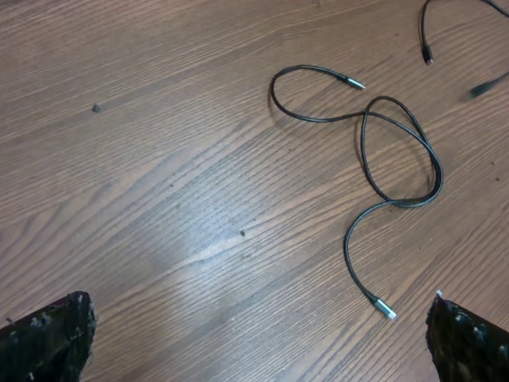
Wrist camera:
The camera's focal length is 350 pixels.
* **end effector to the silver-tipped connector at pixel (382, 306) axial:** 252 mm
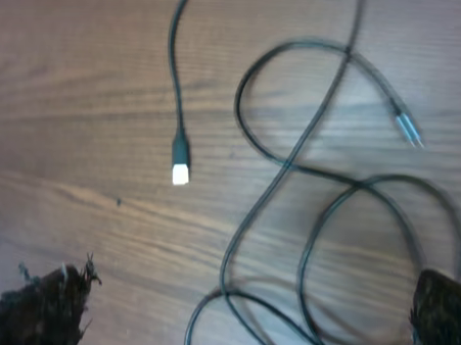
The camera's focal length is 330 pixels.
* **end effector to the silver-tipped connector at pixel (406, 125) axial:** 176 mm
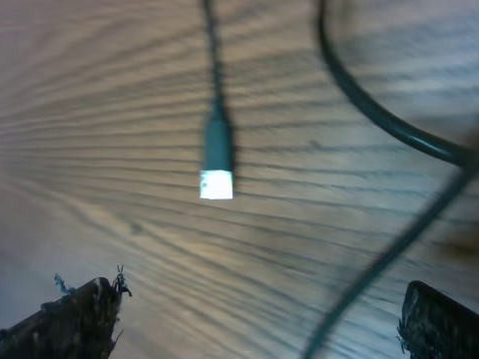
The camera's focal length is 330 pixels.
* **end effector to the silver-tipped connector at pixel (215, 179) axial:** 67 mm
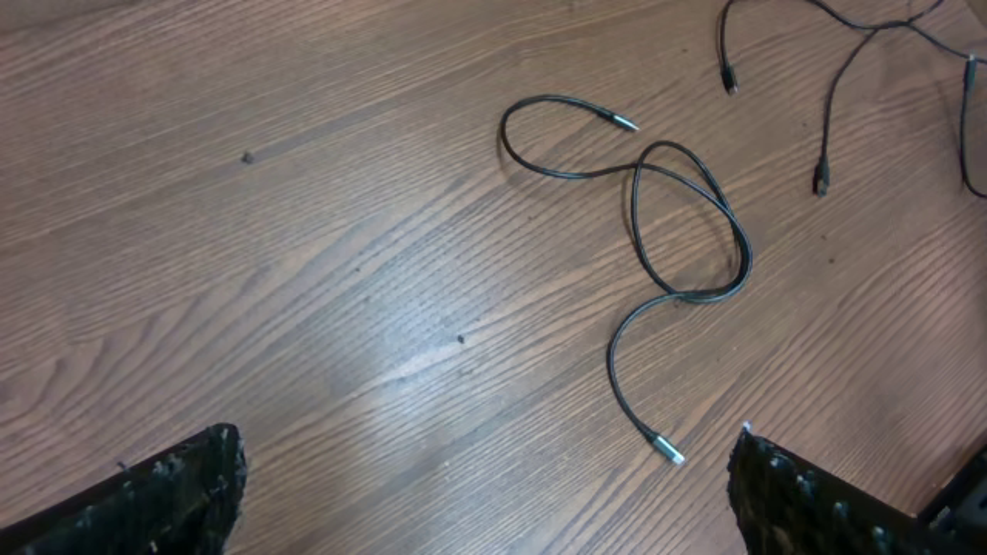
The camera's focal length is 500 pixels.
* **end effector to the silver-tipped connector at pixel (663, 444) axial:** 254 mm
